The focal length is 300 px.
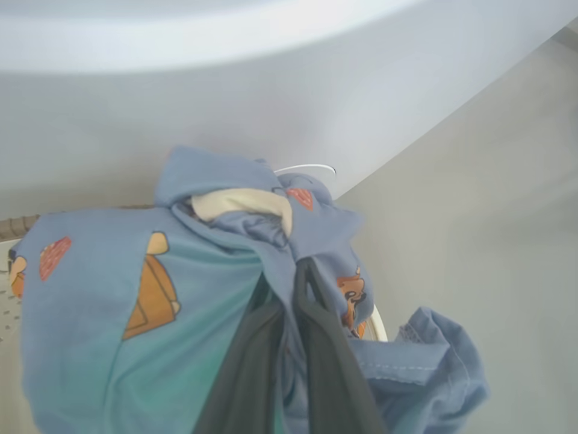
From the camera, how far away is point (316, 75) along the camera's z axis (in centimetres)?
15.3

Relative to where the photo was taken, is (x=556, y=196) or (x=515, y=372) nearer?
(x=515, y=372)

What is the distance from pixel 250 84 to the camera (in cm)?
14.7

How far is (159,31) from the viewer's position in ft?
0.361

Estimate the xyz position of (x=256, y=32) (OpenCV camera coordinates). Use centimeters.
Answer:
(-1.4, -7.6, 12.1)

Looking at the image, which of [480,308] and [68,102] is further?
[480,308]

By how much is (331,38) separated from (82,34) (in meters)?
0.099

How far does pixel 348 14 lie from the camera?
0.407 ft

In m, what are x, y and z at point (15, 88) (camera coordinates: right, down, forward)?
(-0.105, -0.050, 0.112)

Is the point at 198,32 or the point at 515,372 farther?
the point at 515,372

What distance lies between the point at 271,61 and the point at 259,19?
2.3cm

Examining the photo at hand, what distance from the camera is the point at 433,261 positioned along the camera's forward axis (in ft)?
1.580

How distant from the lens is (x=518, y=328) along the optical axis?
49.5 centimetres

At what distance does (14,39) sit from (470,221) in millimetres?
637

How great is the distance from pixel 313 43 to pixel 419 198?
0.454m

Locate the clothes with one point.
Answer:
[94,313]

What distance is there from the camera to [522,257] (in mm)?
573

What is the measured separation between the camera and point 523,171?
698mm
